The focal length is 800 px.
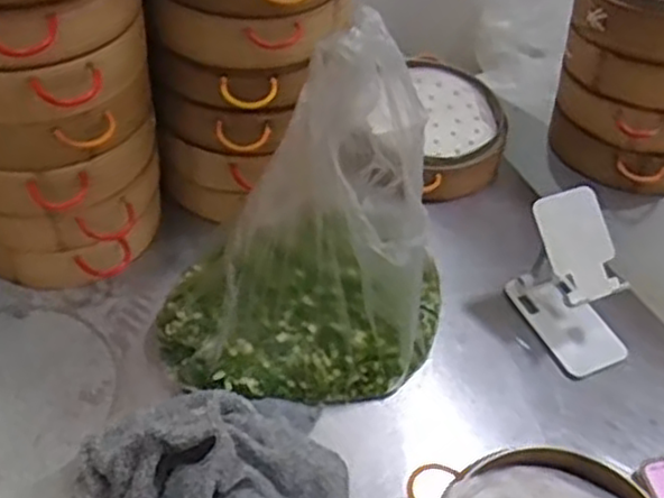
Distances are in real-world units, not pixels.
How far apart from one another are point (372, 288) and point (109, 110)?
0.788 ft

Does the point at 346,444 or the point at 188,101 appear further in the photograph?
the point at 188,101

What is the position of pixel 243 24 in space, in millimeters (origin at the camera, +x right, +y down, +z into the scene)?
(-67, -171, 608)

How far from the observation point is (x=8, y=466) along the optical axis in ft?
1.887

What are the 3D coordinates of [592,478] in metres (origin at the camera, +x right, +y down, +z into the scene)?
(0.186, 0.163, 0.576)

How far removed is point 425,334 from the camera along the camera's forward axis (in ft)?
2.236

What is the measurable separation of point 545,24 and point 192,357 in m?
0.651

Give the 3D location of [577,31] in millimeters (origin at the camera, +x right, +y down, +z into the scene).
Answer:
(237, -210, 775)

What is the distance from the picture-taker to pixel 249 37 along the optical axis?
61.2cm

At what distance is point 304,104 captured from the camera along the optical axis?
0.563m

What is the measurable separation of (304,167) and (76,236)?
20.9 cm

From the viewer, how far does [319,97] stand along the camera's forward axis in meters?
0.560

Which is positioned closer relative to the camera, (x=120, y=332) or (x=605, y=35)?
(x=120, y=332)

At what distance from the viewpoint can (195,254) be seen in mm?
735

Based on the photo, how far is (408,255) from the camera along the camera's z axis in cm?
56.6

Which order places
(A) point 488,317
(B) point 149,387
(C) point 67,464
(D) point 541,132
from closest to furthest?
1. (C) point 67,464
2. (B) point 149,387
3. (A) point 488,317
4. (D) point 541,132

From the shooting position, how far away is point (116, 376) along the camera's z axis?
2.102ft

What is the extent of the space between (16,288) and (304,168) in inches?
11.38

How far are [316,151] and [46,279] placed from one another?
275 mm

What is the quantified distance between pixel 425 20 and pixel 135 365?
2.032 ft

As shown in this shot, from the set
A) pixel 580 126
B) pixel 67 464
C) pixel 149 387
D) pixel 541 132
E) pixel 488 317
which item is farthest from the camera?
pixel 541 132

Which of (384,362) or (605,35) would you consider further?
(605,35)

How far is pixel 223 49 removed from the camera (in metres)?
0.625
